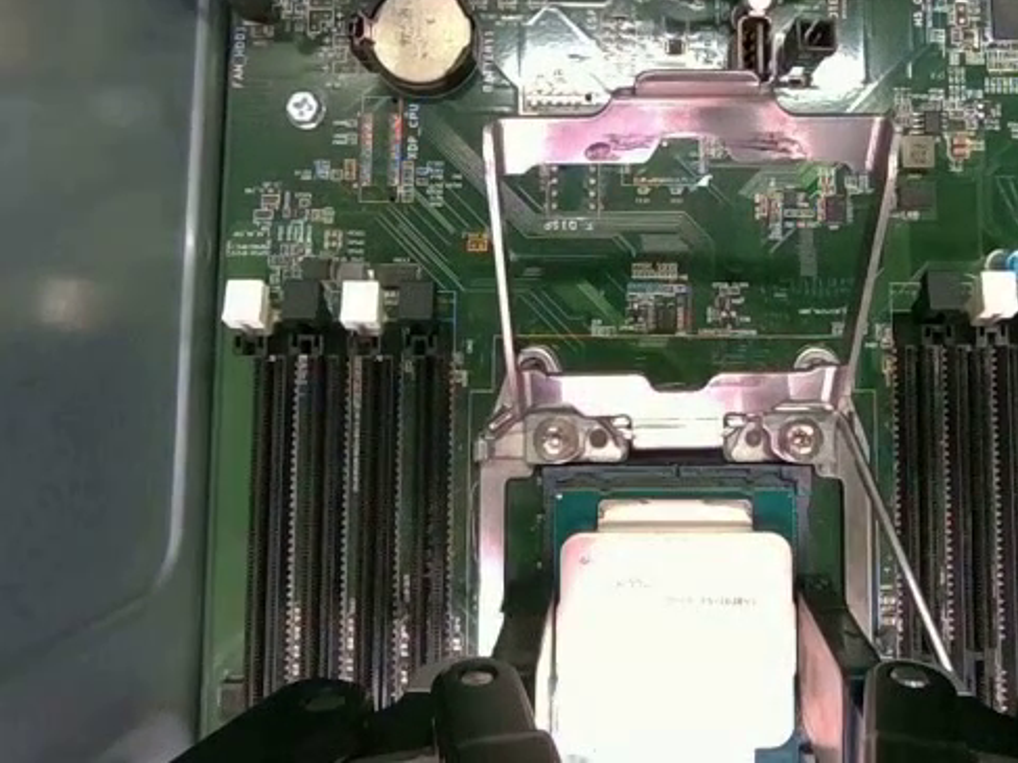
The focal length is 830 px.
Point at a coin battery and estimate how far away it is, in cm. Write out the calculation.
Position in the image: (419, 38)
Endpoints: (379, 72), (467, 8)
Apparent size = √((467 − 379)² + (72 − 8)²) = 109 px
True size ≈ 2.1 cm
Depth = focal length × true size / apparent size = 830 × 2.1 / 109 = 16.0 cm
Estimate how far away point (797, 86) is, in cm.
16.8
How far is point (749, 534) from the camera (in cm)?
15.2
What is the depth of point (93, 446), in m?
0.128
